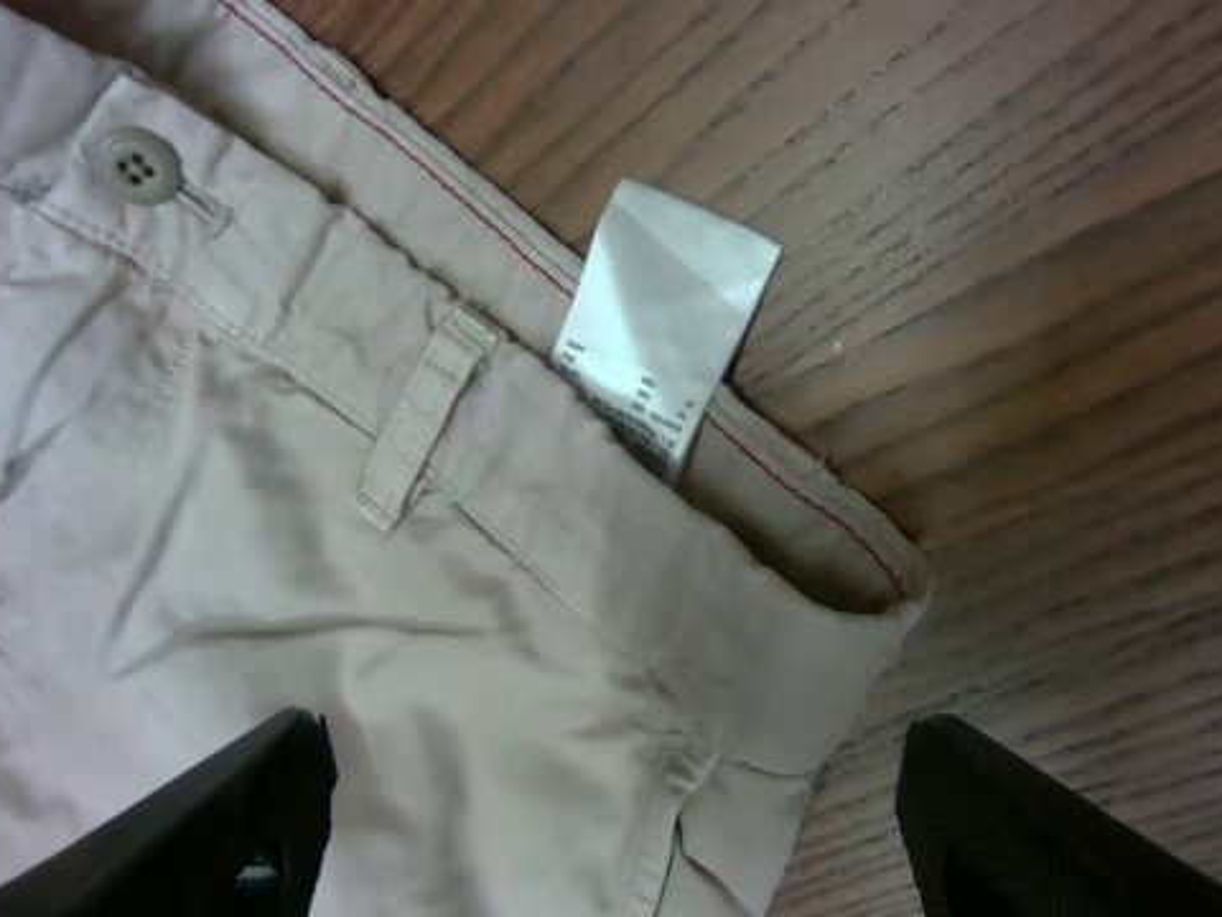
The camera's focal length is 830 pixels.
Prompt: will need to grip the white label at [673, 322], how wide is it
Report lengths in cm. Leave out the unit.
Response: 3.6

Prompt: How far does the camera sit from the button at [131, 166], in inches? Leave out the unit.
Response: 7.1

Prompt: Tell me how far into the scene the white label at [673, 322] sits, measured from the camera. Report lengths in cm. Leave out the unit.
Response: 16.8

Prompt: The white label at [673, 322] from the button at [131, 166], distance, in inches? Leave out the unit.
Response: 4.9

